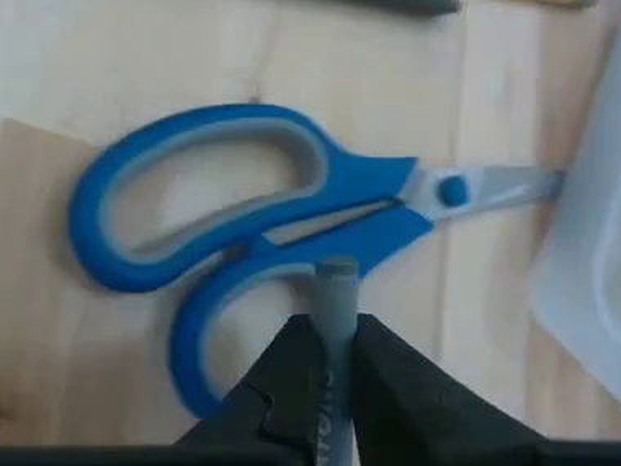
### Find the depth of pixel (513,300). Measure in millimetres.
about 193 mm

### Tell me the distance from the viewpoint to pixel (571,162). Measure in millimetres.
about 225 mm

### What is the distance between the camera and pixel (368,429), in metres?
about 0.079 m

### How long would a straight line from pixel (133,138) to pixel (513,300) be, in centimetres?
about 14.2 cm

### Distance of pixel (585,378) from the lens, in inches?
about 8.3 in

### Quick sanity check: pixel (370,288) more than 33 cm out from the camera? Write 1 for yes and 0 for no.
0

